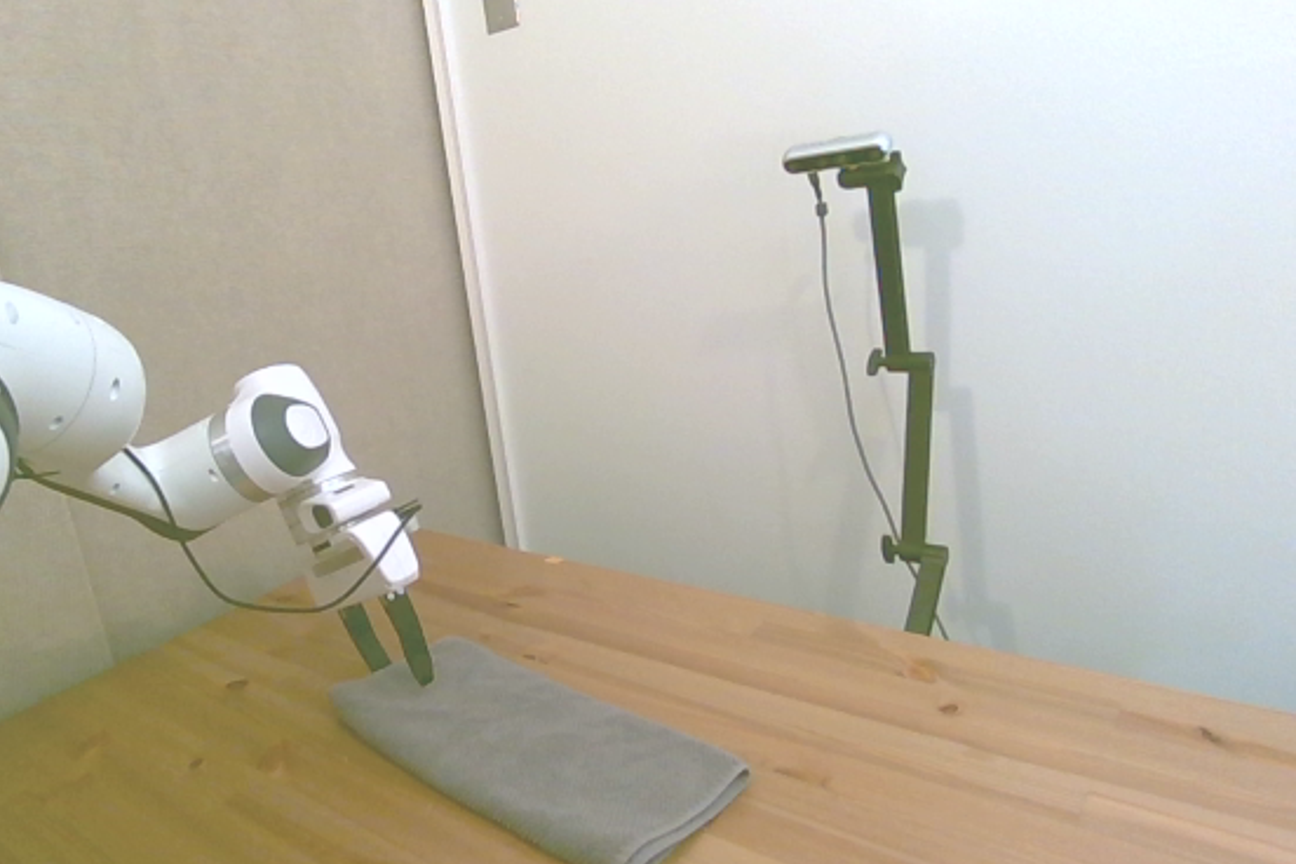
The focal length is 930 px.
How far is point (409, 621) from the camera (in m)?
0.914
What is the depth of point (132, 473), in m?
0.810
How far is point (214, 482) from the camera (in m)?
0.839
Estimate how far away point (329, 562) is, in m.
0.967
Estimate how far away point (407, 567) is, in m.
0.881
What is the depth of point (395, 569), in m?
0.874
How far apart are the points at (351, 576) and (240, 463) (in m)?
0.173
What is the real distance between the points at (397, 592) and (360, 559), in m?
0.049
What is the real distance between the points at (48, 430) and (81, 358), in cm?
5.2
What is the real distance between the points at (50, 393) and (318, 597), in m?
0.473
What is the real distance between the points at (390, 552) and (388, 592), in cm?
4.9
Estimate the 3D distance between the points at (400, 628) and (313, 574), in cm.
15.3
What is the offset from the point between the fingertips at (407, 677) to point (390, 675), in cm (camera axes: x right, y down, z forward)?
-2.2, 0.6, 3.3
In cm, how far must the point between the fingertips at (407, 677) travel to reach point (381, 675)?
4.2
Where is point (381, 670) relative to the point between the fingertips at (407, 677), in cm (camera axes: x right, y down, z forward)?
-3.2, 0.0, 2.9
